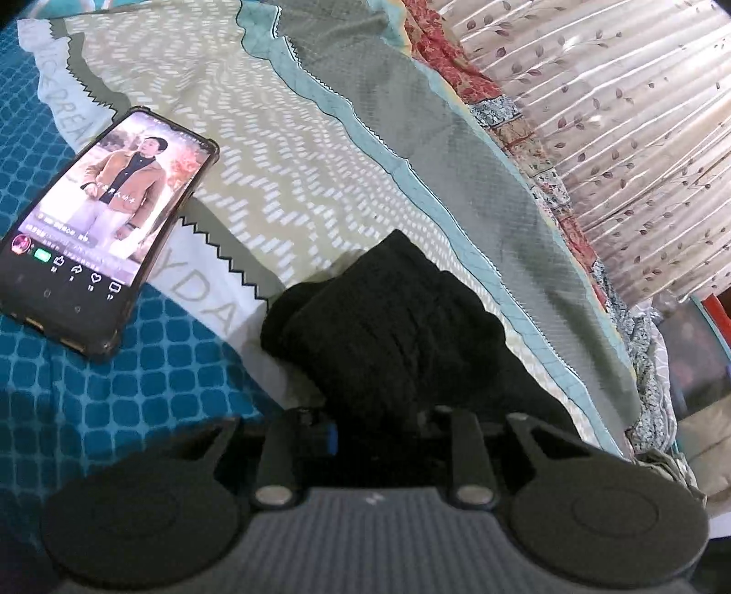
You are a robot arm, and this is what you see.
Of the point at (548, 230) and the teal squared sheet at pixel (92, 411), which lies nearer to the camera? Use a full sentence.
Between the point at (548, 230) and the teal squared sheet at pixel (92, 411), the one closer to the camera is the teal squared sheet at pixel (92, 411).
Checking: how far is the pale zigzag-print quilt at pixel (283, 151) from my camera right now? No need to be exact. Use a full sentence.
From the lens, the pale zigzag-print quilt at pixel (283, 151) is about 248mm away.
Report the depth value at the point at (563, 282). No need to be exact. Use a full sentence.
In this image, the depth of the point at (563, 282) is roughly 614mm.
